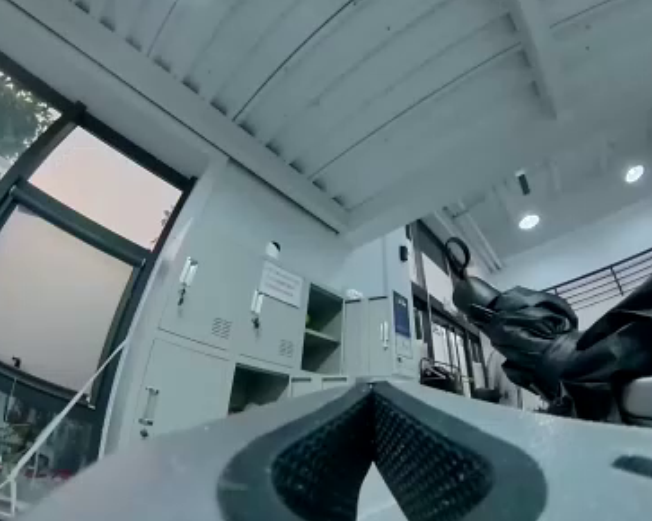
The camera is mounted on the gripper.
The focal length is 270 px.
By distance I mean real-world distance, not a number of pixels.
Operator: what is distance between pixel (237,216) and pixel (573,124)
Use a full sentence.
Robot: In the real scene, pixel (237,216) and pixel (573,124) are separated by 238.9 cm, point to point.
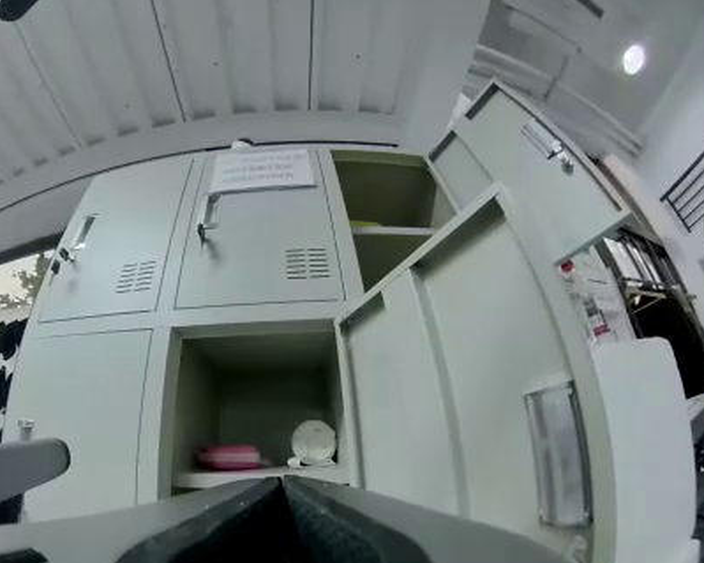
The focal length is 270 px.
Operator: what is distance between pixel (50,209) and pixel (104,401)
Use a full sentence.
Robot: In the real scene, pixel (50,209) and pixel (104,401) are separated by 201.1 cm, point to point.
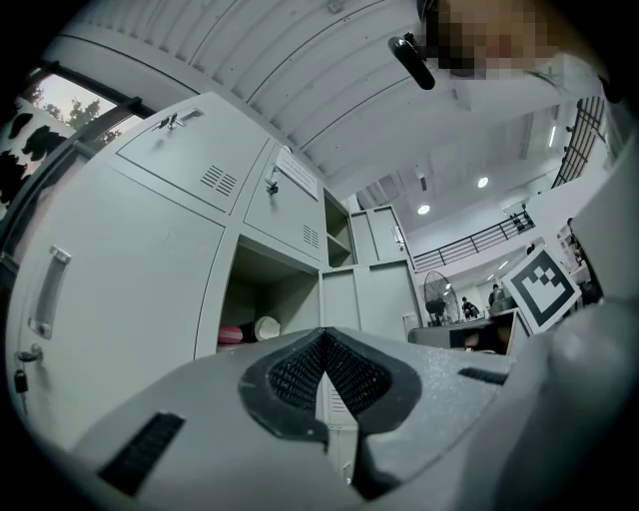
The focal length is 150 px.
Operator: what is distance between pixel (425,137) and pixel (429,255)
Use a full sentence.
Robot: In the real scene, pixel (425,137) and pixel (429,255) are separated by 582.6 cm, point to point.
